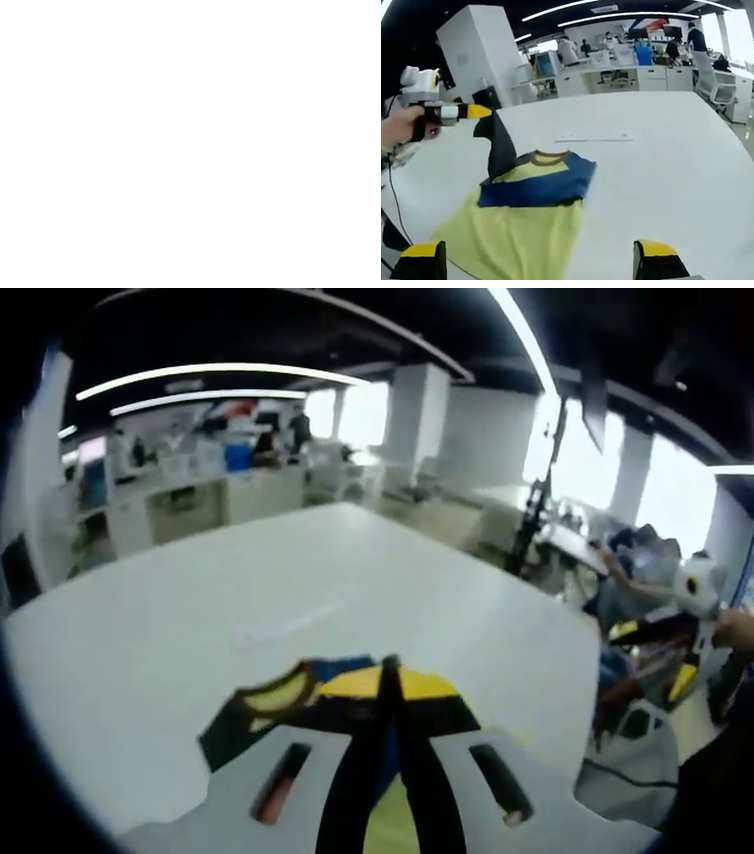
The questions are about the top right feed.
Need to know if the faint thin line marking @ 593,138 is further from the camera than the white table @ 678,173. Return a boolean. True
Say the depth of the yellow shirt @ 517,236. 32.3 cm
What is the distance between the camera and the point at 463,39? 243.7 cm
What's the depth of the point at 413,229 in this frame? 36.9 cm
Which object, the point at 494,124 or the white pillar @ 475,54, has more distance to the camera? The white pillar @ 475,54
Say the depth of the point at 388,210. 47.4 cm
Report the depth value at the point at 484,120. 32.4 cm
